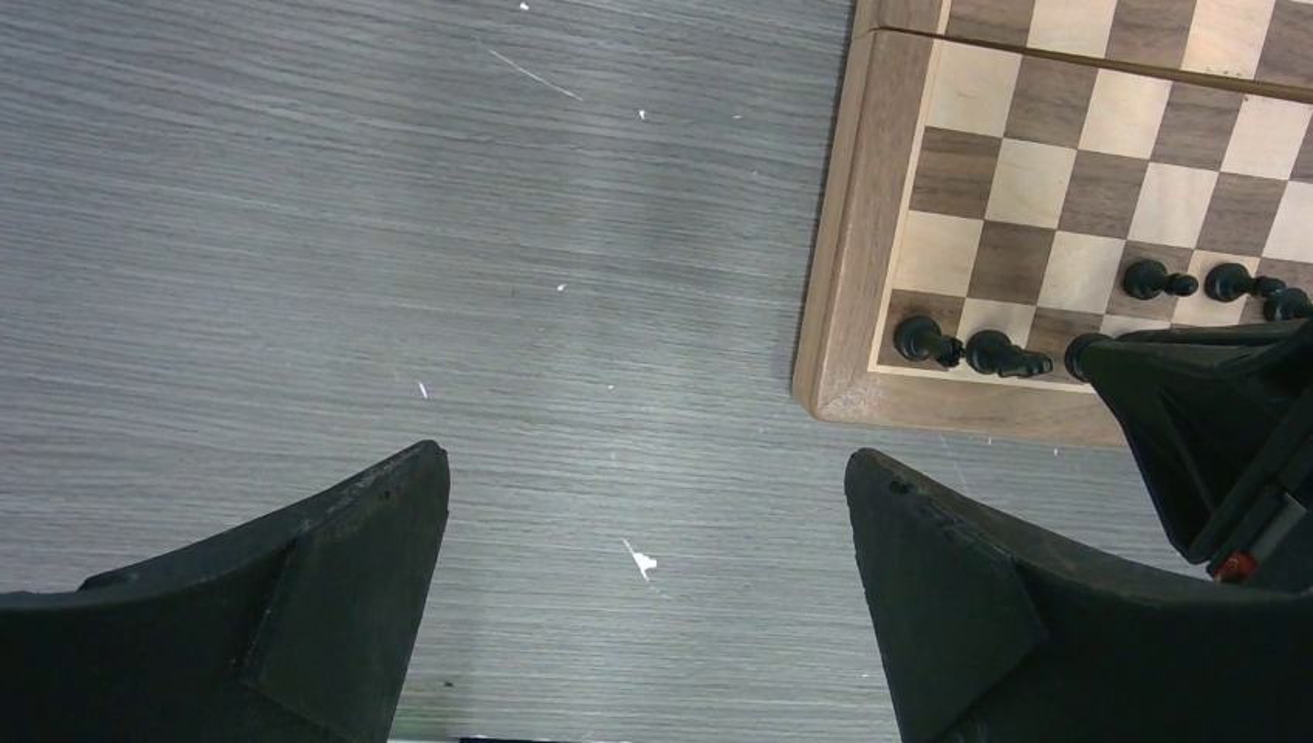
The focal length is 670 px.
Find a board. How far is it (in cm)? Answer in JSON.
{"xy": [1031, 171], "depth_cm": 24.7}
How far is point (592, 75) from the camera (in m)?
0.248
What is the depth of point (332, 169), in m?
0.246
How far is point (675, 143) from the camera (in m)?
0.257
